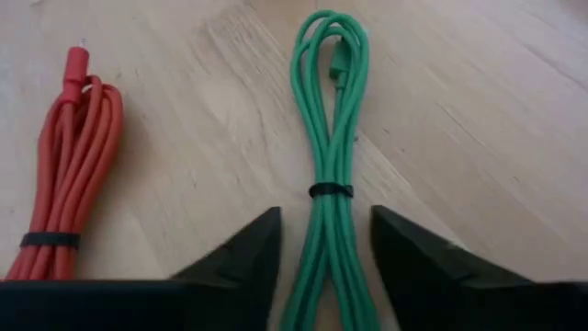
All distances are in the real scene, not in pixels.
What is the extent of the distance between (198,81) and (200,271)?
73 mm

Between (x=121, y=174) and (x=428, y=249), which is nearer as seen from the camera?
(x=428, y=249)

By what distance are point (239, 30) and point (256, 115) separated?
3.9 centimetres

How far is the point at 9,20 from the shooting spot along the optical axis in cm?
11.5

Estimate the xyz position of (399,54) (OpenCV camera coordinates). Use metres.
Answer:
(0.040, -0.043, 0.114)

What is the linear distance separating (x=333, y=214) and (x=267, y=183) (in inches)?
0.90

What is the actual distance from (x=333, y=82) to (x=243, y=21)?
0.04 m

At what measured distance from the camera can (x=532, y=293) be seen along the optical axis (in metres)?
0.04

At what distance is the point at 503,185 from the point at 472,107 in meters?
0.03

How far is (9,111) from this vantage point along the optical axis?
0.340ft

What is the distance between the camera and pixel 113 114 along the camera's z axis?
94 mm

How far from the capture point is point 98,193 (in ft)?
0.31

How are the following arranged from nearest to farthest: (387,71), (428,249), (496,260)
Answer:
(428,249)
(496,260)
(387,71)

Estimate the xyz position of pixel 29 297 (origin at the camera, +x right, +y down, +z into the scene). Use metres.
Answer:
(-0.032, 0.016, 0.035)

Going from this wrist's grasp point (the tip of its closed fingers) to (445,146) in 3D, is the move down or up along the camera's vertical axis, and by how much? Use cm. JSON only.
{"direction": "up", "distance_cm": 2.5}

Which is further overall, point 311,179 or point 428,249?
point 311,179

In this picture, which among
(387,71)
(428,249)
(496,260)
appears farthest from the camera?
(387,71)

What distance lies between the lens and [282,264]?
0.286ft

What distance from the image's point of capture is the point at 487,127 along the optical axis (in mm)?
105

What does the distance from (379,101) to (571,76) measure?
76mm

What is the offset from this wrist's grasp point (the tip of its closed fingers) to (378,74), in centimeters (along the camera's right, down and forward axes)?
(2.0, -5.3, 0.2)

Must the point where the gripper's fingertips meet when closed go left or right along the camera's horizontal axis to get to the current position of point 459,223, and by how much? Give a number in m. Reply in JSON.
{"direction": "right", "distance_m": 0.042}

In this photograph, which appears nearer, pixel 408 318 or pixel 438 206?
pixel 408 318

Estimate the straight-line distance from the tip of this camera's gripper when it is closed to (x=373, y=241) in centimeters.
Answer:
2.1

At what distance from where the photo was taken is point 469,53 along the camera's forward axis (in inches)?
4.53

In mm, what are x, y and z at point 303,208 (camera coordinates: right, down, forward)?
(2, 13, 93)

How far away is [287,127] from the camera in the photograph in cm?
10.1
